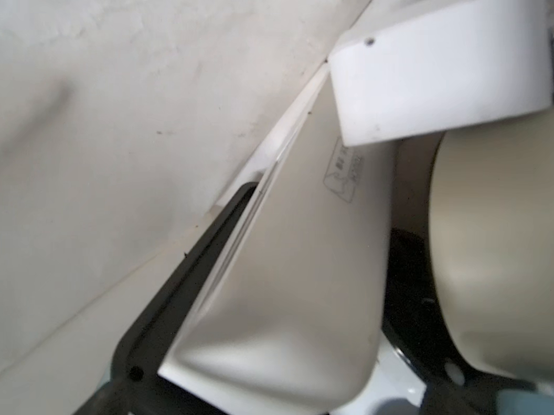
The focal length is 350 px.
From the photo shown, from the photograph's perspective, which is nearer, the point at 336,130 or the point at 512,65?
the point at 512,65

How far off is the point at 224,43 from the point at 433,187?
0.085 m

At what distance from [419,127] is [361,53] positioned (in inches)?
0.94

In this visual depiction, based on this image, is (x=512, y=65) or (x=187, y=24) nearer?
(x=512, y=65)

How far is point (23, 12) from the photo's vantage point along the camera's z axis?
0.091m

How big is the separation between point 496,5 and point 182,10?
8.7 centimetres

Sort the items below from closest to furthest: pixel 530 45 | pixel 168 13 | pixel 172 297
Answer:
1. pixel 530 45
2. pixel 168 13
3. pixel 172 297

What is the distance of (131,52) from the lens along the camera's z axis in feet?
0.380

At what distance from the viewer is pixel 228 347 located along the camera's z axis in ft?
0.270

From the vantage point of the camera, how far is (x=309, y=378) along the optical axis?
8.6 cm

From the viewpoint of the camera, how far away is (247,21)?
0.123 metres

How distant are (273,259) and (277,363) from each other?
0.074 feet

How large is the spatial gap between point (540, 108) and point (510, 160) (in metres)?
0.012

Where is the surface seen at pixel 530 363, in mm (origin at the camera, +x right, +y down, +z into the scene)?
(62, 35, 89)

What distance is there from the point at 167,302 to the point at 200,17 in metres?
0.096

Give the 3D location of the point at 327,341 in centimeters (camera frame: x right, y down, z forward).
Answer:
(1.2, 3.0, 8.6)

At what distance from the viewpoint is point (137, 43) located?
0.114m

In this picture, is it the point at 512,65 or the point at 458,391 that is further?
the point at 458,391

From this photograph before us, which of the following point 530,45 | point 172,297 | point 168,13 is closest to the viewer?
point 530,45

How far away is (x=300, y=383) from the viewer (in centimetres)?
8.7

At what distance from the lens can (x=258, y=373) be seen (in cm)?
8.5

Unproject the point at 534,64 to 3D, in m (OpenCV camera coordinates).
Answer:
(0.058, -0.030, 0.080)

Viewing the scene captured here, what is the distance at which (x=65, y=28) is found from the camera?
0.100 meters
